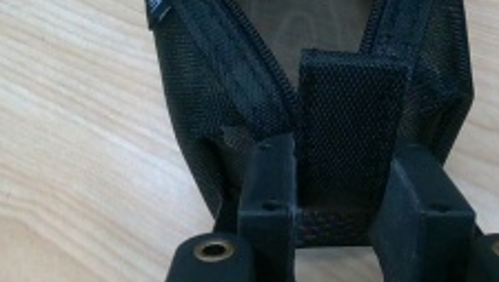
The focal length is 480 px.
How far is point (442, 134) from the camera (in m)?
0.11
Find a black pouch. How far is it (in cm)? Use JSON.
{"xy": [307, 21], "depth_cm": 21.9}
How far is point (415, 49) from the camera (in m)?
0.10
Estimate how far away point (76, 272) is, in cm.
14.8
